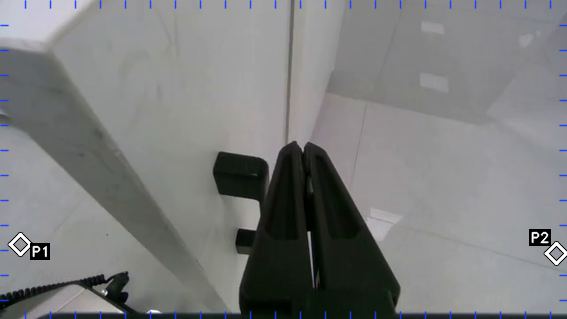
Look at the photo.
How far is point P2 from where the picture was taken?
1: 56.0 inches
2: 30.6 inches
2
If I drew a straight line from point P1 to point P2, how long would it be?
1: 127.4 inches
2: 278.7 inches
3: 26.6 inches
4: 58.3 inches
4
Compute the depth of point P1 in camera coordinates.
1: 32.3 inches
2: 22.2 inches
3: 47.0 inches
1
